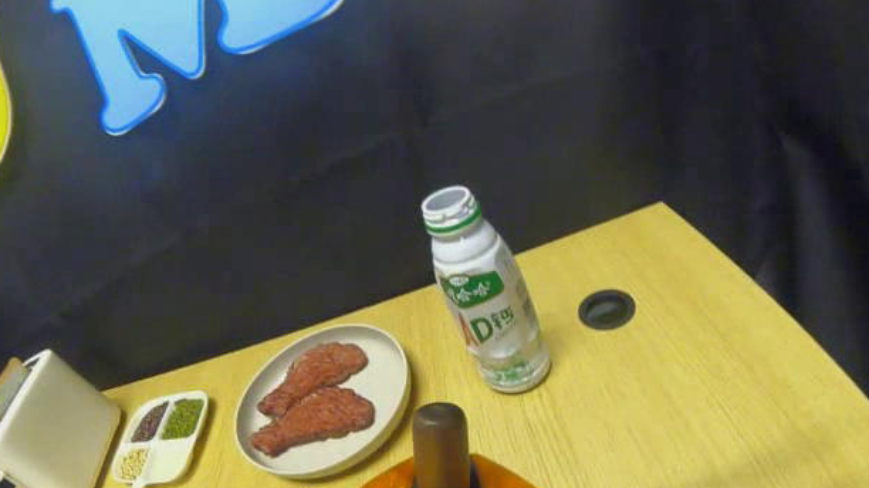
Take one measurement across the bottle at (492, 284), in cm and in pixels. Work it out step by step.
Actual size ≈ 5.5 cm
Edges: (449, 305), (520, 272)
Size in the image = √((520 - 449)² + (305 - 272)²) = 78 px
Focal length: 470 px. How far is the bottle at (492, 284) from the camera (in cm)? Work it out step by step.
Depth = focal length · actual size / size in the image = 470 · 5.5 / 78 = 33.1 cm
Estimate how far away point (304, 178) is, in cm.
50.4
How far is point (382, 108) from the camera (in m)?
0.473
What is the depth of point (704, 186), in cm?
54.8
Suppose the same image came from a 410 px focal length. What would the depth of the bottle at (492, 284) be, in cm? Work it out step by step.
Depth = focal length · actual size / size in the image = 410 · 5.5 / 78 = 28.9 cm
